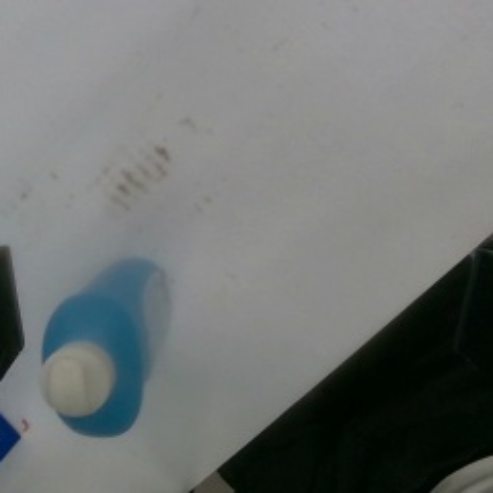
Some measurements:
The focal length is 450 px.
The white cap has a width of 3 cm.
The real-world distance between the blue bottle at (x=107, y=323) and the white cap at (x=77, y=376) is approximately 4 cm.
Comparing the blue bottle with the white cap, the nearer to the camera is the white cap.
